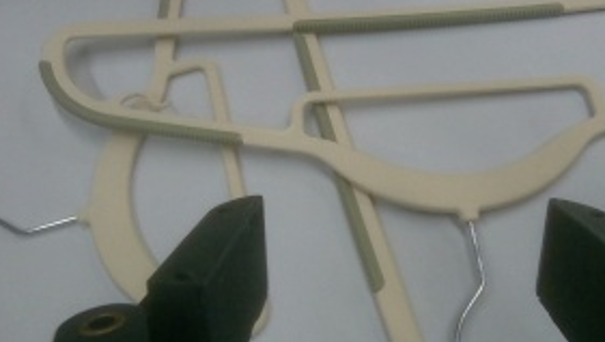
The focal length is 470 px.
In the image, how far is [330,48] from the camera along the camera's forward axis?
26.2cm

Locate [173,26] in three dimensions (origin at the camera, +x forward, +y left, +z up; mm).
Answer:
(279, 71, 81)

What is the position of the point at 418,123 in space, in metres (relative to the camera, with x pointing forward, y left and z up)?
(0.231, -0.058, 0.024)

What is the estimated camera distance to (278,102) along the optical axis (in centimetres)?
24.9

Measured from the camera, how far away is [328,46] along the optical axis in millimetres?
263

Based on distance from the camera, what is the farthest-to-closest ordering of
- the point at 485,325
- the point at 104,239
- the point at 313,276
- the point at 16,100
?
the point at 16,100 → the point at 104,239 → the point at 313,276 → the point at 485,325

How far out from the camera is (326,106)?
242 millimetres

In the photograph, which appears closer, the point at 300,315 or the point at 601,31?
the point at 300,315

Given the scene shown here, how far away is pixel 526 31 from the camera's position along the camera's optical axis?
0.249 meters

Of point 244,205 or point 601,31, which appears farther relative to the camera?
point 601,31

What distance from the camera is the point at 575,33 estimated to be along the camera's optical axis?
0.244 meters

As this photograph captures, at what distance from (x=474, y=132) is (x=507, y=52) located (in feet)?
0.182

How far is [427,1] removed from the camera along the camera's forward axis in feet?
0.884

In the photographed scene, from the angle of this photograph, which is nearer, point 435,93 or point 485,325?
point 485,325

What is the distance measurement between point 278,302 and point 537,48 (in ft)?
0.619

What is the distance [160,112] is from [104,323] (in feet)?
0.649

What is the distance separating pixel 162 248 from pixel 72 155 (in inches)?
2.95

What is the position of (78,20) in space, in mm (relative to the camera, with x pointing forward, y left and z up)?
(298, 130, 88)

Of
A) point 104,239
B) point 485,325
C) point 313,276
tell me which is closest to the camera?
point 485,325

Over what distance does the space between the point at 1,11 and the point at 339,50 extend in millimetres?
209

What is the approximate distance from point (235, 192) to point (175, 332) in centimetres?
15.5

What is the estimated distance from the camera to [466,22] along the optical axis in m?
0.257

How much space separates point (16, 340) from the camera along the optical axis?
0.210 metres
